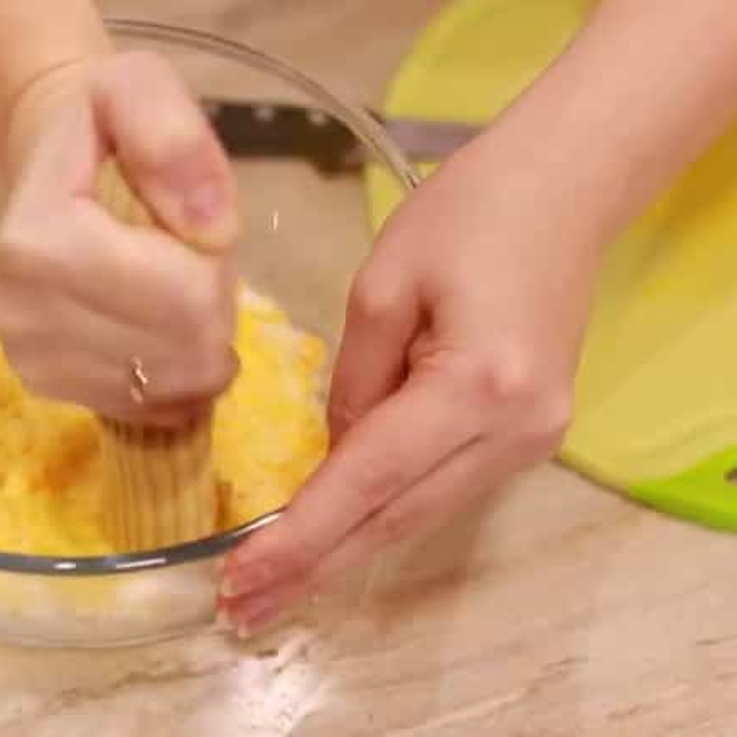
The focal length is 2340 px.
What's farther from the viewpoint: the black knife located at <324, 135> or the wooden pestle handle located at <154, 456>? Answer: The black knife is farther.
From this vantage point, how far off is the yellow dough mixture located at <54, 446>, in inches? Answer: Close to 29.1 inches.
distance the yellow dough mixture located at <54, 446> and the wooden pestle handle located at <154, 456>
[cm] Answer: Around 9.3 centimetres.
